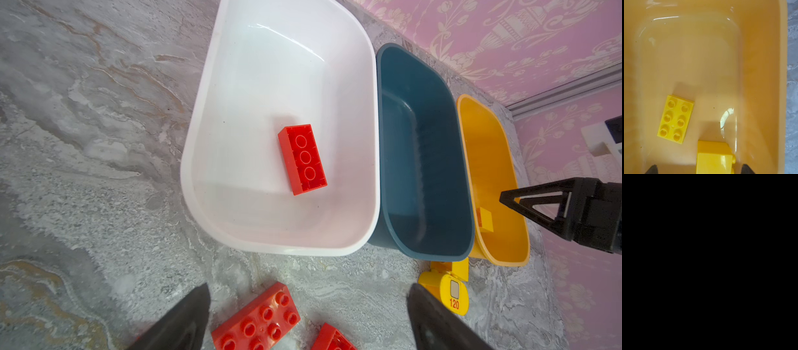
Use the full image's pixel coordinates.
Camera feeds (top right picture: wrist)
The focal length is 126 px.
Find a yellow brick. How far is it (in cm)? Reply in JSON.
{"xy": [713, 164], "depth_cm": 13.6}
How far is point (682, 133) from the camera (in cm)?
14.6
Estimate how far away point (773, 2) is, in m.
0.097
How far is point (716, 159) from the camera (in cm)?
13.6
